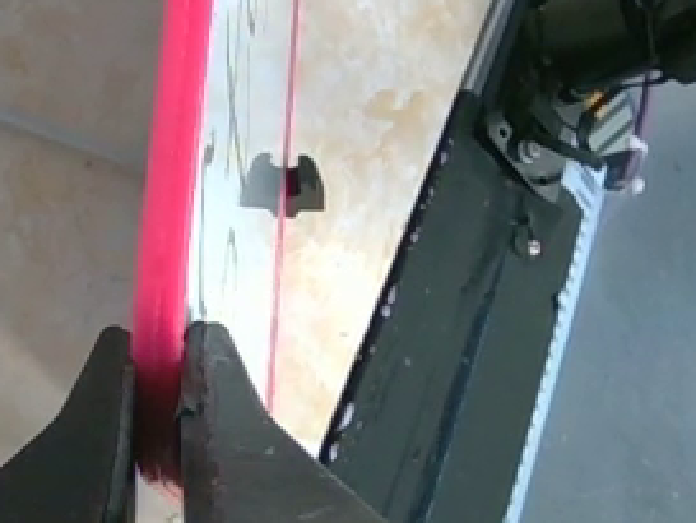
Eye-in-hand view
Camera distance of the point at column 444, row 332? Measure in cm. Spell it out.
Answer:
fifty-six centimetres
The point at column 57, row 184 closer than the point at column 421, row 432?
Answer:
yes
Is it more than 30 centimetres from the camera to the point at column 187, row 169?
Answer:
no
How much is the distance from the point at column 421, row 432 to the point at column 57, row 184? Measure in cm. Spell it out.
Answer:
twenty-two centimetres
